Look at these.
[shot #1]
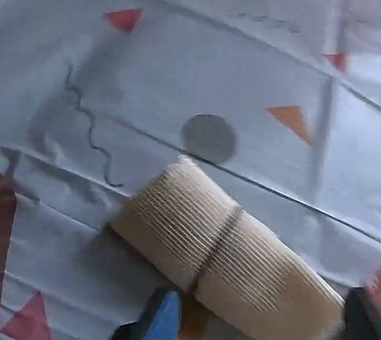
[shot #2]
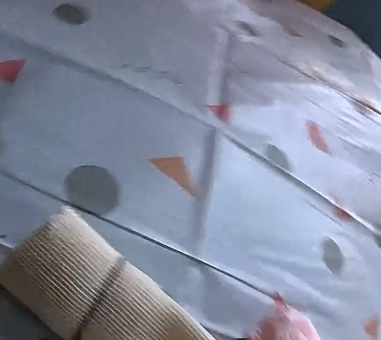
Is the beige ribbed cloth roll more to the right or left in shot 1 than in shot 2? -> Right.
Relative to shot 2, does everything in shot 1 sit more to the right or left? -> Right.
